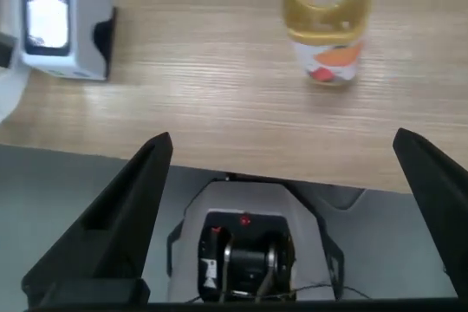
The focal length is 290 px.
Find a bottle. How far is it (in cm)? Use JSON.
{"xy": [325, 27], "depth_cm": 19.3}
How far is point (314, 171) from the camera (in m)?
0.343
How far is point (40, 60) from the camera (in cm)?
38.1
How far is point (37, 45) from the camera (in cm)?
37.6
